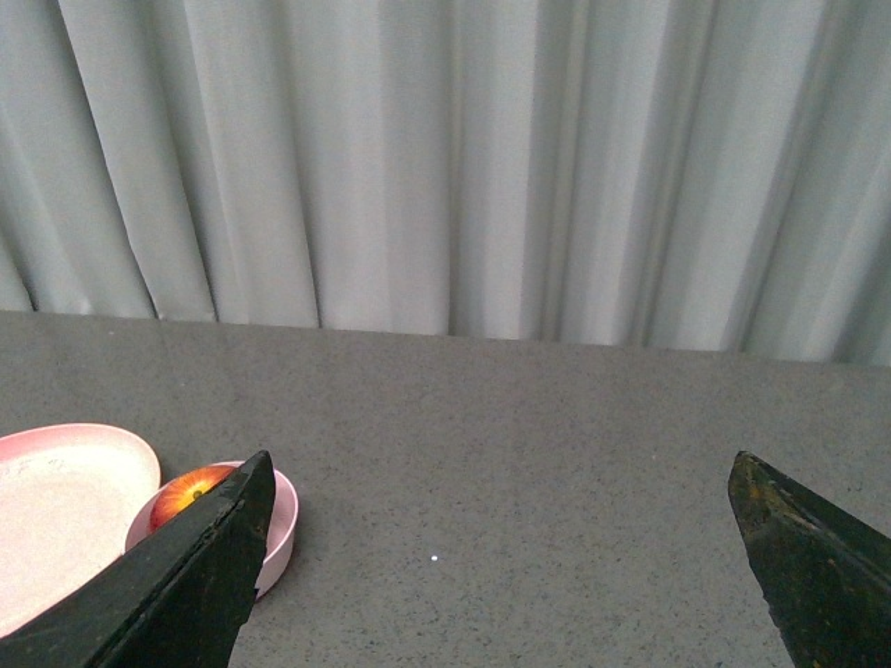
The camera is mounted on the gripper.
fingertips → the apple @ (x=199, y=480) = 0.39m
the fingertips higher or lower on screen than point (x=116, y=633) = higher
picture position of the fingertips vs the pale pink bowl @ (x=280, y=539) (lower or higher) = higher
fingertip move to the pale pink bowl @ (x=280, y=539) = left 0.13m, then down 0.27m, then forward 0.21m
